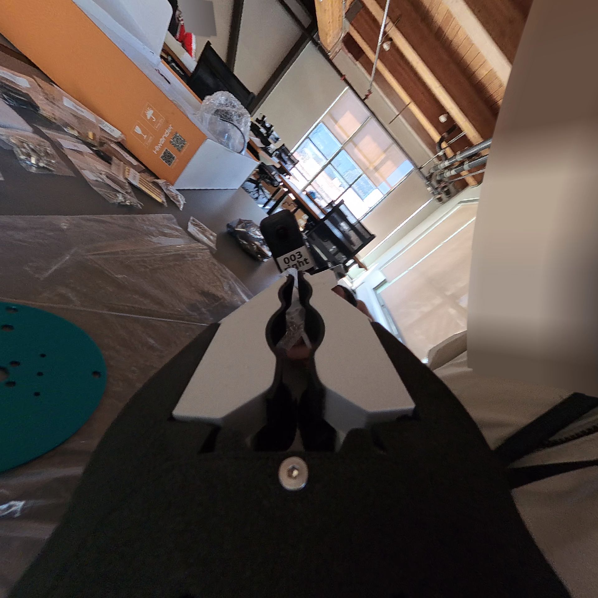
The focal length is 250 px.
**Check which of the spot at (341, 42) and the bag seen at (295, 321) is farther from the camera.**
The spot at (341, 42)

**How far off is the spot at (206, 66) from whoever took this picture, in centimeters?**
Around 180.6 centimeters

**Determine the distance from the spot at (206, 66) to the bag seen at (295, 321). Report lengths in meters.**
Around 2.430 meters

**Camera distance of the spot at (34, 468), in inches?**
Around 3.9 inches

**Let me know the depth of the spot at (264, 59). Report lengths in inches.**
Around 195.2 inches

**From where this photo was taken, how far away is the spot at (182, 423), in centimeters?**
Around 6.3 centimeters

